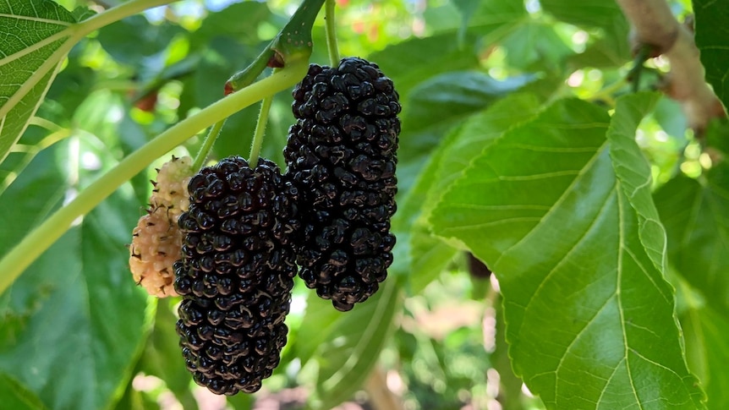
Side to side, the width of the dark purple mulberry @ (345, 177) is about 1.2 cm.
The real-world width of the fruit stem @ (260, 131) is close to 0.1 cm.
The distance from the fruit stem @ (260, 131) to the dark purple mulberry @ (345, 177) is 1.1 cm.
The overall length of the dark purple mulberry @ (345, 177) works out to 2.8 cm.
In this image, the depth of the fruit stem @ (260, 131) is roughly 10.0 cm.
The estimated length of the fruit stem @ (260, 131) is 1.1 cm.
